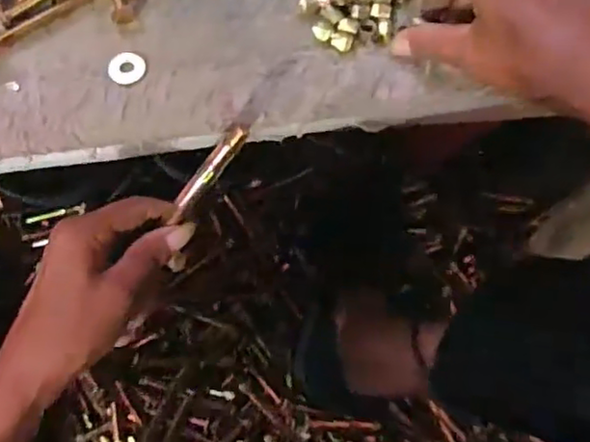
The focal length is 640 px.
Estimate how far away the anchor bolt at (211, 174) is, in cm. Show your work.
Edge pixels: (245, 126), (173, 220)
Physical span ≈ 7.0 cm
Apparent span = √((245 − 173)² + (220 − 126)²) = 118 px
Distance = focal length × physical span / apparent span = 640 × 7.0 / 118 = 38.0 cm
